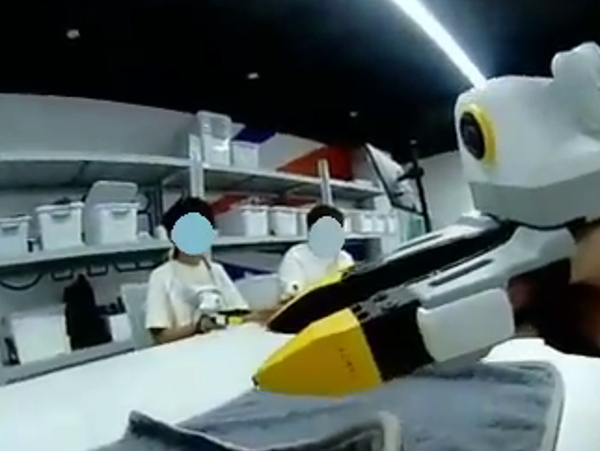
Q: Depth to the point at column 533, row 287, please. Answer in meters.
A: About 0.13 meters
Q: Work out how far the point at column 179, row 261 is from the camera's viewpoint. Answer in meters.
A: About 1.73 meters
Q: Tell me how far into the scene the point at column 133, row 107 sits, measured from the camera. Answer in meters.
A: About 3.19 meters
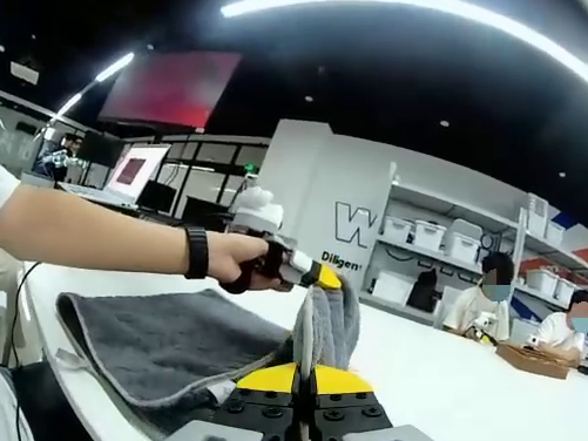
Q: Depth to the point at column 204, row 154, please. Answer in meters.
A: About 4.67 meters
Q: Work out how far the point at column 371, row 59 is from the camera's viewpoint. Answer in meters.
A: About 1.92 meters
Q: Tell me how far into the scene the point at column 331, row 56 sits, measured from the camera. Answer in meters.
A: About 2.08 meters
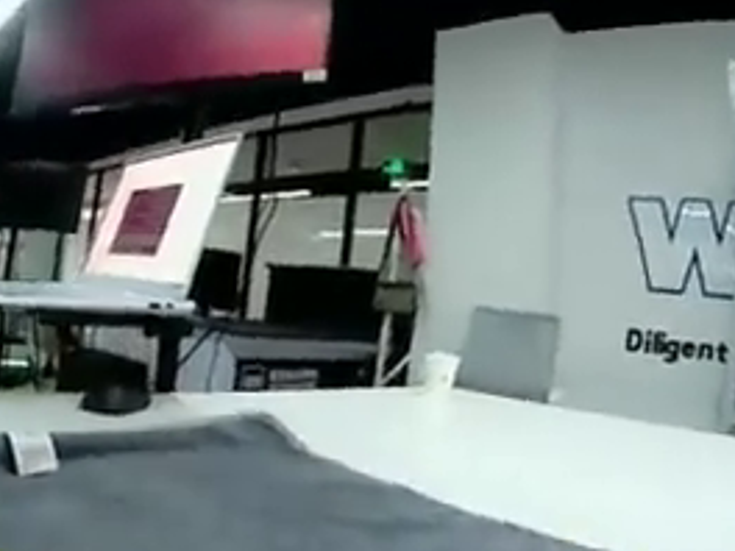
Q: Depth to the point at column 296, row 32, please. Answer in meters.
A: About 0.70 meters
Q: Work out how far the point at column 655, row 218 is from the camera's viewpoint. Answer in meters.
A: About 2.62 meters
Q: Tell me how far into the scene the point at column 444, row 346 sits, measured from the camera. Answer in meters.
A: About 2.95 meters
